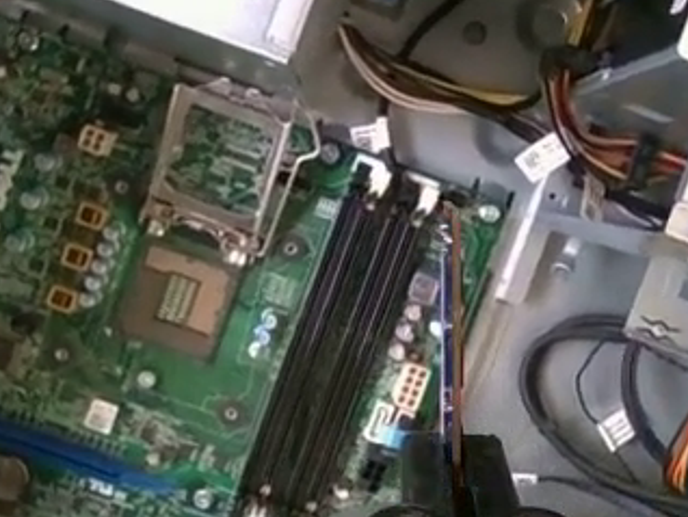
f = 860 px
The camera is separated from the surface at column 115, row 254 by 0.36 metres.
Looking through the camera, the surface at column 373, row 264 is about 0.36 metres away.
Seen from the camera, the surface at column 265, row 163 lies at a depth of 0.36 metres.
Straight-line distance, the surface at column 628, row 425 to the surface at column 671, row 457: 0.04 metres.
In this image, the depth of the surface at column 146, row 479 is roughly 0.37 metres.
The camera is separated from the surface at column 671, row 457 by 0.33 metres.
